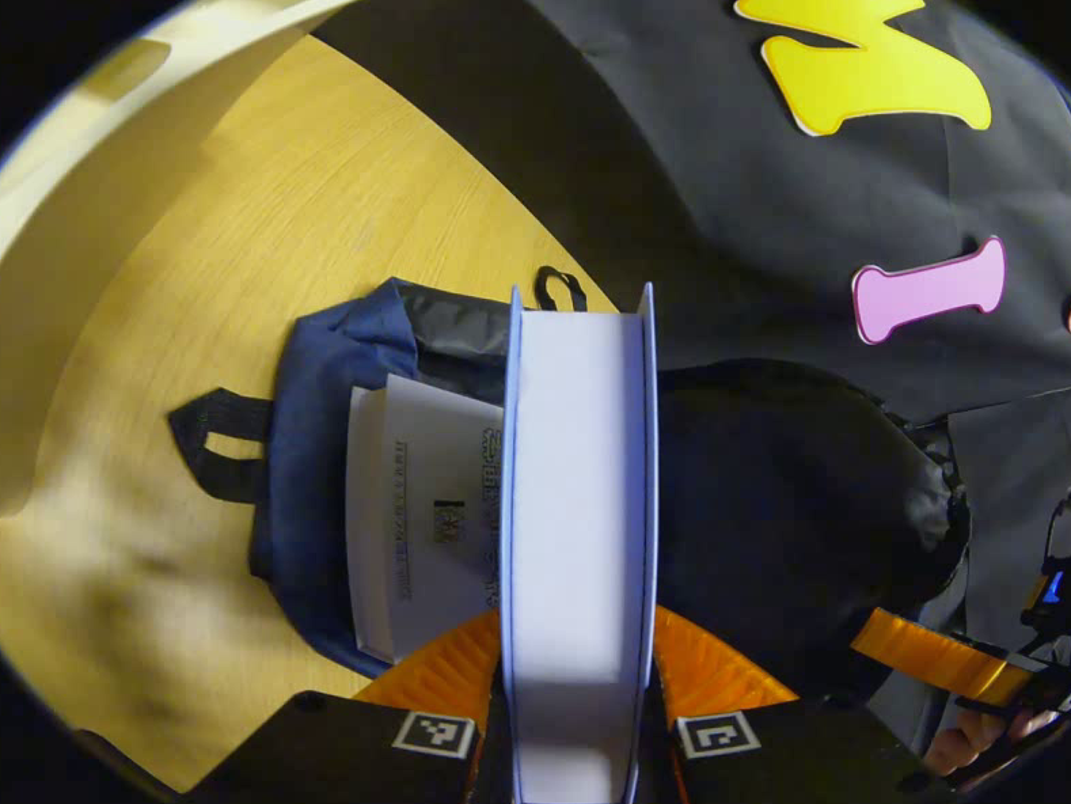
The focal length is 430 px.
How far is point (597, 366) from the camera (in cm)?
12.3
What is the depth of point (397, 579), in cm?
17.2
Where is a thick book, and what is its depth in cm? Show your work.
Position in the image: (578, 390)
Edge pixels: (501, 549), (654, 549)
Size in pixels = 654 - 501 = 153 px
Real size ≈ 4.2 cm
Distance from the camera = focal length · real size / size in pixels = 430 · 4.2 / 153 = 11.8 cm
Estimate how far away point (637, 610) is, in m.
0.11
